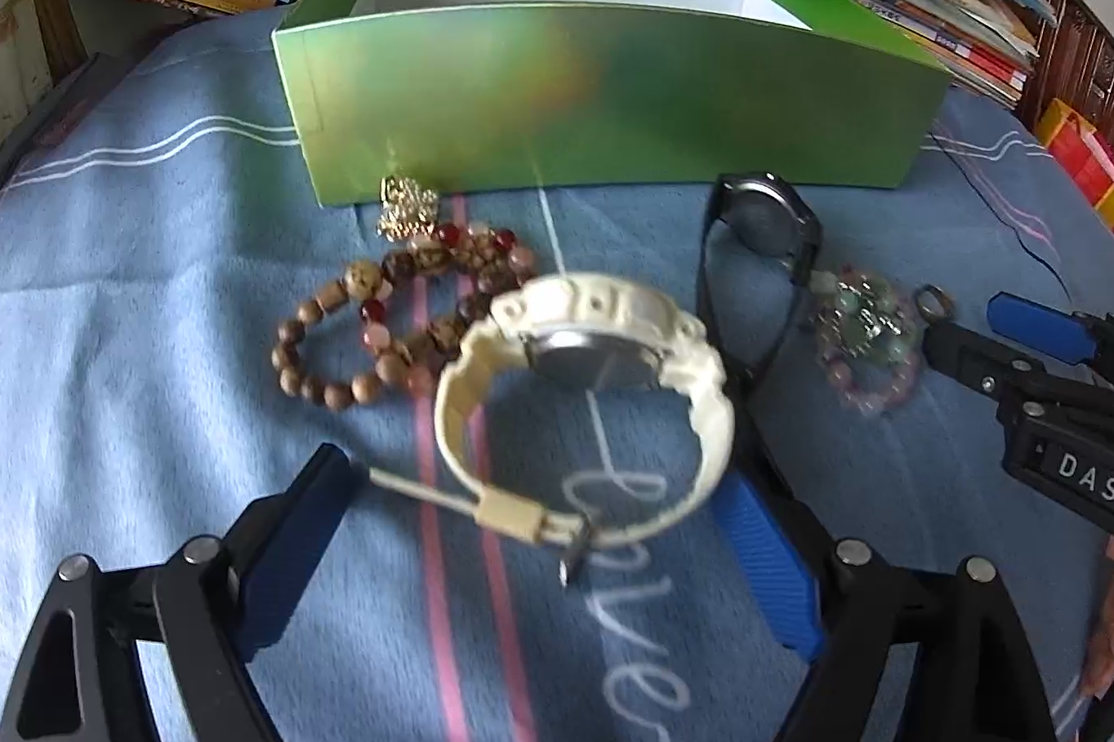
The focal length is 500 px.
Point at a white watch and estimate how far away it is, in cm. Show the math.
Location: (591, 330)
Edges: (436, 397), (733, 423)
Size in the image = √((733 - 436)² + (423 - 397)²) = 298 px
Actual size ≈ 6.4 cm
Depth = focal length × actual size / size in the image = 500 × 6.4 / 298 = 10.7 cm
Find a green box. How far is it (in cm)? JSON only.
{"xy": [455, 54], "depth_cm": 13.5}
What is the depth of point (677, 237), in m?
0.172
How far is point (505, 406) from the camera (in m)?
0.131
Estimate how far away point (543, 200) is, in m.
0.182
